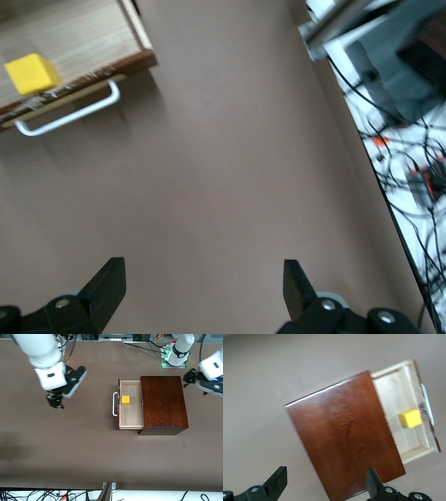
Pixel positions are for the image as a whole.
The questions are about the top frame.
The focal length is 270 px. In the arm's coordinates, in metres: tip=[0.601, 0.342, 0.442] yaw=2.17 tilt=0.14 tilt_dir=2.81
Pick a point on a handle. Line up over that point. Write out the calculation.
Handle: pixel (66, 119)
Where the gripper would land: (195, 188)
Offset right in the image ≈ -0.208 m
Offset up in the image ≈ 0.133 m
Image right, in the arm's axes = (cos(yaw), sin(yaw)) = (cos(2.17), sin(2.17)) = (-0.564, 0.826)
Image up, in the arm's axes = (-sin(yaw), cos(yaw)) = (-0.826, -0.564)
Move = offset right × image right + offset up × image up = -0.208 × (-0.564, 0.826) + 0.133 × (-0.826, -0.564) = (0.007, -0.247) m
Target = tip + move = (0.601, 0.342) + (0.007, -0.247) = (0.608, 0.095) m
Length of the move = √(0.007² + (-0.247)²) = 0.247 m
Already lined up (within 0.02 m)? 0.247 ≥ 0.02, so no
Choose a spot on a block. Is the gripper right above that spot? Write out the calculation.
Block: pixel (32, 73)
Where the gripper would land: (195, 188)
Offset right in the image ≈ -0.244 m
Offset up in the image ≈ 0.197 m
Image right, in the arm's axes = (cos(yaw), sin(yaw)) = (cos(2.17), sin(2.17)) = (-0.564, 0.826)
Image up, in the arm's axes = (-sin(yaw), cos(yaw)) = (-0.826, -0.564)
Move = offset right × image right + offset up × image up = -0.244 × (-0.564, 0.826) + 0.197 × (-0.826, -0.564) = (-0.025, -0.313) m
Target = tip + move = (0.601, 0.342) + (-0.025, -0.313) = (0.576, 0.029) m
Length of the move = √((-0.025)² + (-0.313)²) = 0.314 m
Lined up (within 0.02 m)? 0.314 ≥ 0.02, so no
